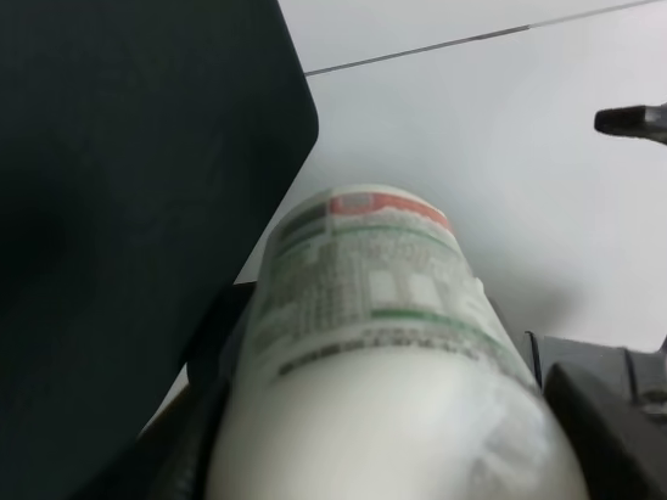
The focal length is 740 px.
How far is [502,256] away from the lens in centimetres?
60.8

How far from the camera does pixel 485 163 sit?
0.570 m

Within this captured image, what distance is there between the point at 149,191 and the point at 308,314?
0.309m

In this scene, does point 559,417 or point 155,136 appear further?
point 155,136

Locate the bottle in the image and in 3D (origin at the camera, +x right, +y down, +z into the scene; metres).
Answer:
(380, 359), at (0.006, 0.014, 0.097)

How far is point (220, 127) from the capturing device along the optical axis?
0.458 m

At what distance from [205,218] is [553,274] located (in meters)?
0.307

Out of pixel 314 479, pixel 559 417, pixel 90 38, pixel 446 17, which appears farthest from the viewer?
pixel 446 17

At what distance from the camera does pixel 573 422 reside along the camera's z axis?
108mm

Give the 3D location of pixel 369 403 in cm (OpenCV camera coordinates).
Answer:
(0.5, 1.9, 9.3)

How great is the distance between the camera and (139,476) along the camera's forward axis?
9.0 centimetres

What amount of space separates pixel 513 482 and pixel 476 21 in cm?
46.6

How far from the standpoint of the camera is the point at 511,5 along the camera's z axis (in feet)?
1.650

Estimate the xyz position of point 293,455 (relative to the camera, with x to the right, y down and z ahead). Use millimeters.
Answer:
(-5, 25, 92)

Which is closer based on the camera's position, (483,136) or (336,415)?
(336,415)

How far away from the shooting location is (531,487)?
0.305ft

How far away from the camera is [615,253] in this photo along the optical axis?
0.582m

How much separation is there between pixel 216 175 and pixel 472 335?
1.189ft
